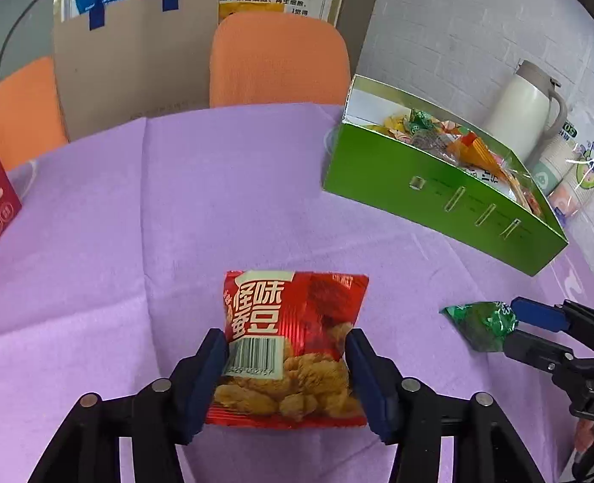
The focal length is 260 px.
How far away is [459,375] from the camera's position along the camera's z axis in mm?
139

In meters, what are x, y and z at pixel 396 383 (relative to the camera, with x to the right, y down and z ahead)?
(0.034, 0.046, 0.074)

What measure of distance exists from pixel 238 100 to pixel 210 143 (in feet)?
1.104

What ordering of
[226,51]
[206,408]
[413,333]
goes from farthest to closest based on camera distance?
[226,51], [413,333], [206,408]

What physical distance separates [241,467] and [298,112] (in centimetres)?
37.7

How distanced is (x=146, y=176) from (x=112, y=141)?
0.342ft

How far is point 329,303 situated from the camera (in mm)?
114

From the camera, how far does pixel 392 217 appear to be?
0.224 metres

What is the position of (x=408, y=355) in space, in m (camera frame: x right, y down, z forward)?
(0.071, 0.070, 0.144)

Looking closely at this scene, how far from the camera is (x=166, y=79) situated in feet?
1.659

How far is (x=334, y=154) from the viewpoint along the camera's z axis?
0.652ft

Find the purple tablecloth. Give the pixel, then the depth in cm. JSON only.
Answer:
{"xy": [114, 244], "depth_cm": 15.6}

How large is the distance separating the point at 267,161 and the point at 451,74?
690 millimetres

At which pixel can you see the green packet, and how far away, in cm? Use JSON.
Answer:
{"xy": [481, 323], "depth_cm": 14.5}

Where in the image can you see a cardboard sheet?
[131,60]

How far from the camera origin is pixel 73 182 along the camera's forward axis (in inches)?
7.43

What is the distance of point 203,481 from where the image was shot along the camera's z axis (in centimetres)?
8.1

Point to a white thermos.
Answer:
[528,103]

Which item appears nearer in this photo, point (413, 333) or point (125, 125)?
point (413, 333)

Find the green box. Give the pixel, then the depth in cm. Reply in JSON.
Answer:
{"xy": [434, 193], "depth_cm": 19.6}

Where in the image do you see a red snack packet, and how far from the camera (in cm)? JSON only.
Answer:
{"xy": [294, 346], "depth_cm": 10.3}

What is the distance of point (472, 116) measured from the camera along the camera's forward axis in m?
0.538

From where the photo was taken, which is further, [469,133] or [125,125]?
[125,125]
